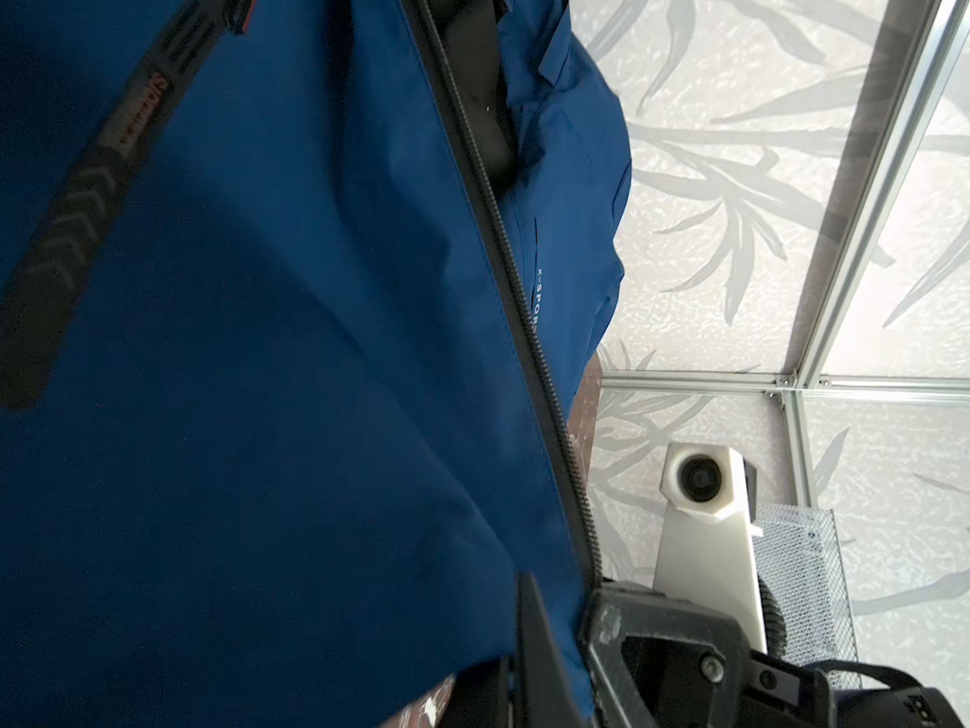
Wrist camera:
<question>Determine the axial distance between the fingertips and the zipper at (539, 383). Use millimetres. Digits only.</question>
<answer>41</answer>
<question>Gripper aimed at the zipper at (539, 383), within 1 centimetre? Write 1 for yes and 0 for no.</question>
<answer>0</answer>
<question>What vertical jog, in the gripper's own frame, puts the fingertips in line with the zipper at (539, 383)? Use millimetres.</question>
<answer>30 up</answer>
